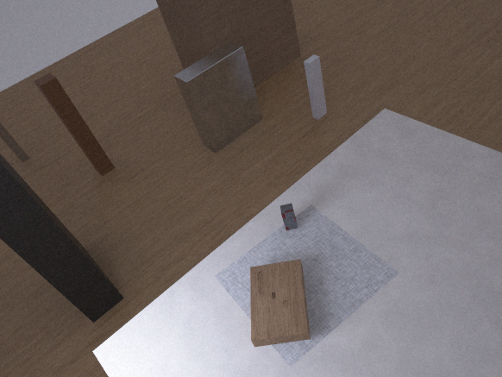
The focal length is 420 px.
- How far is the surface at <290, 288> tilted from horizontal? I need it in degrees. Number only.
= 0
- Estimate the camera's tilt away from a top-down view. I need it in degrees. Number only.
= 47
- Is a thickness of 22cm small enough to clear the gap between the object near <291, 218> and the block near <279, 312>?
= no
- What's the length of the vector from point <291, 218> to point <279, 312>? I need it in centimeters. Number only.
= 27
